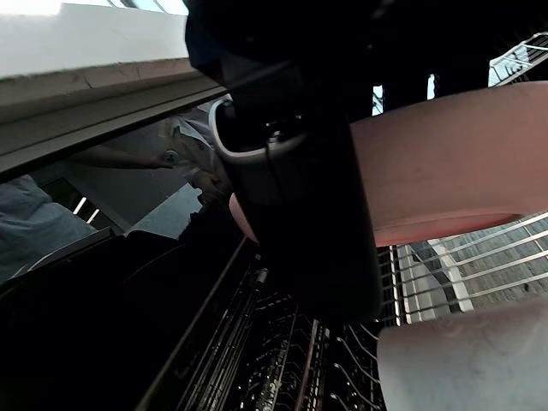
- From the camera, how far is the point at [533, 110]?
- 0.059 meters
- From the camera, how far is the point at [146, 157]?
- 0.251 meters
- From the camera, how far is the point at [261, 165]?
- 0.052 meters
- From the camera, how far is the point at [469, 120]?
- 0.060 meters
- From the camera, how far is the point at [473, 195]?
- 0.072 meters
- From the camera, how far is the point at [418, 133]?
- 0.062 meters
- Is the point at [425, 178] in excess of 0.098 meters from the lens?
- no
